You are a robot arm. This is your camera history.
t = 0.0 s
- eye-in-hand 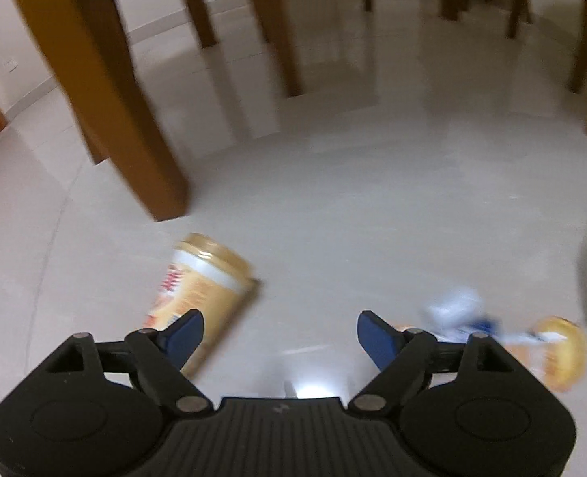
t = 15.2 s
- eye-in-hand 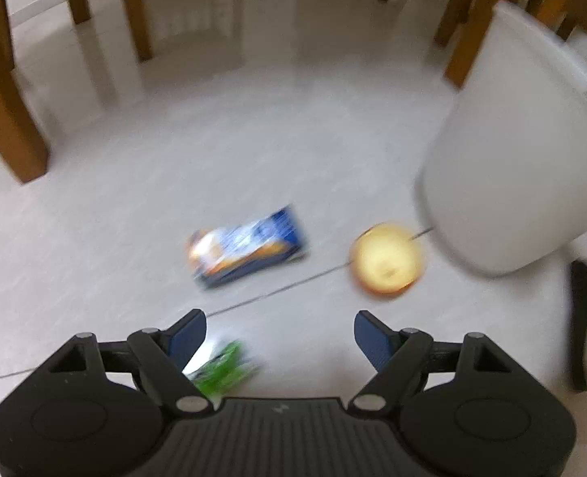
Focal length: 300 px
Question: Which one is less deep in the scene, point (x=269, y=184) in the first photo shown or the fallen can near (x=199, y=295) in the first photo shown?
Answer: The fallen can near (x=199, y=295) in the first photo shown, I think.

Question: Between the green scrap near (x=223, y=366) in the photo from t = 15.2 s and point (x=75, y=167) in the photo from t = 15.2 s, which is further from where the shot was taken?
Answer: Point (x=75, y=167) in the photo from t = 15.2 s, it's more distant.

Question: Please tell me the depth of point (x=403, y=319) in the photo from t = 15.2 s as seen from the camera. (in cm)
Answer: About 29 centimeters.

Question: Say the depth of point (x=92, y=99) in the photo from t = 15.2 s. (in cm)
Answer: Roughly 38 centimeters from the viewpoint.

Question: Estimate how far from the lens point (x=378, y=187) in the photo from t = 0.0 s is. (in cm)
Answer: I'd estimate 33 centimeters.

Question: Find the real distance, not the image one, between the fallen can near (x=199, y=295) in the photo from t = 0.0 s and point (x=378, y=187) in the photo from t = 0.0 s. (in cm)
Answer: Around 23 centimeters, point to point.

